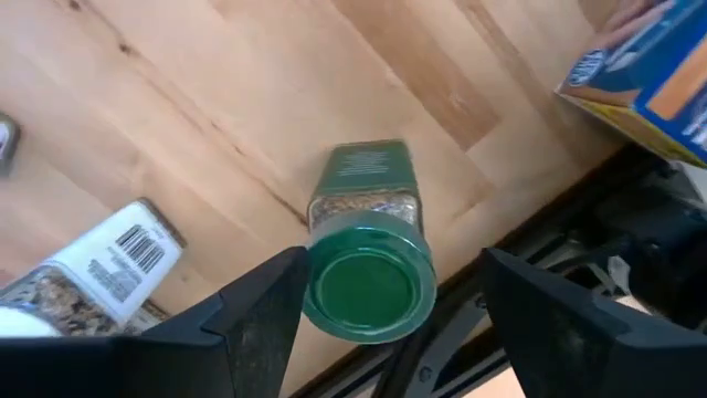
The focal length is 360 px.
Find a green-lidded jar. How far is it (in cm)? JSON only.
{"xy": [365, 265], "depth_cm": 10.6}
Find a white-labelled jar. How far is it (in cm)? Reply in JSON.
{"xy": [99, 260], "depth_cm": 16.4}
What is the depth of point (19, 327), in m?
0.127
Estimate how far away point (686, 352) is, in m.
0.046
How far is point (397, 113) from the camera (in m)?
0.195
